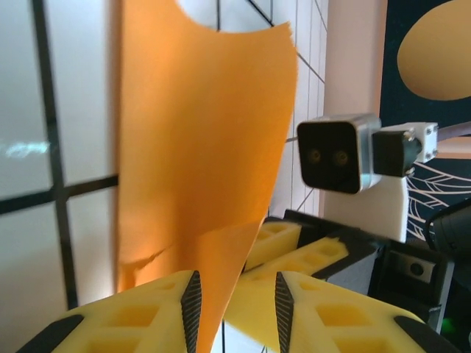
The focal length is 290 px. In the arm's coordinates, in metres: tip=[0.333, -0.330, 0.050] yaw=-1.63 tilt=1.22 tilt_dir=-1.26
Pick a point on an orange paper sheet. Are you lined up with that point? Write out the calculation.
Orange paper sheet: pixel (208, 95)
Where the gripper would land if lowered vertically: (141, 265)
Offset right in the image: about 0.040 m
Offset up in the image: about 0.068 m
Image right, in the arm's axes = (cos(yaw), sin(yaw)) = (cos(-1.63), sin(-1.63)) = (-0.059, -0.998)
Image up, in the arm's axes = (-sin(yaw), cos(yaw)) = (0.998, -0.059)
Move = offset right * image right + offset up * image up = 0.040 * (-0.059, -0.998) + 0.068 * (0.998, -0.059) = (0.066, -0.044) m
Target = tip + move = (0.333, -0.330) + (0.066, -0.044) = (0.399, -0.374) m
Distance to move = sqrt(0.066^2 + (-0.044)^2) = 0.079 m
Lined up (within 0.02 m)? 0.079 >= 0.02, so no
